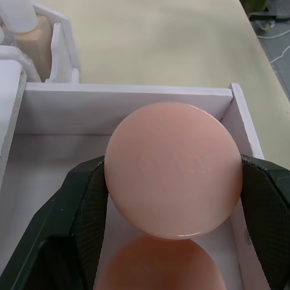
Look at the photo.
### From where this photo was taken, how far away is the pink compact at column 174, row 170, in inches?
3.5 inches from the camera.

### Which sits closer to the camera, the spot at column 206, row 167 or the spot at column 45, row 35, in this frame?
The spot at column 206, row 167.

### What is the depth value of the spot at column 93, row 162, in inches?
It's about 3.7 inches away.

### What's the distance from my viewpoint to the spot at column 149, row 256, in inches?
Maybe 3.7 inches.

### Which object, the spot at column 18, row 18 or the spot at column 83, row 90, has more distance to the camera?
Looks like the spot at column 18, row 18.

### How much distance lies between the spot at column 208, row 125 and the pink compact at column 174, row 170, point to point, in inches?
~1.0 inches

